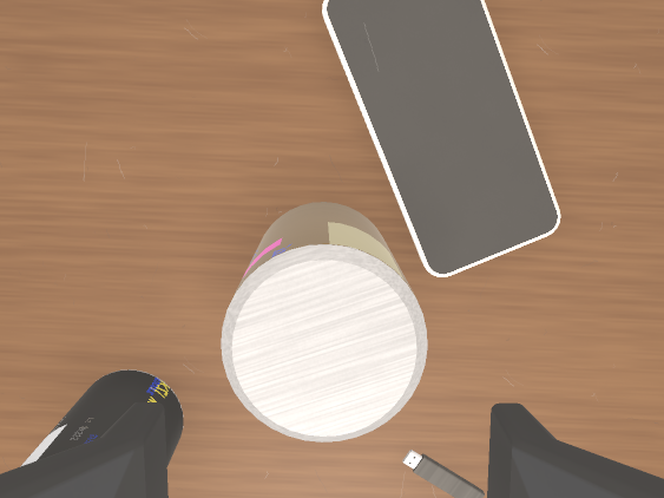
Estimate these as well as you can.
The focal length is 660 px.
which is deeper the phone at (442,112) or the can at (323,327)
phone
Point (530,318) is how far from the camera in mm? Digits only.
333
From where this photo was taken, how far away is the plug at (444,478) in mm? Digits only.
343
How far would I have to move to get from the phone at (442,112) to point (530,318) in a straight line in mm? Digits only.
112
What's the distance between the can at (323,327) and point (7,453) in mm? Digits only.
231
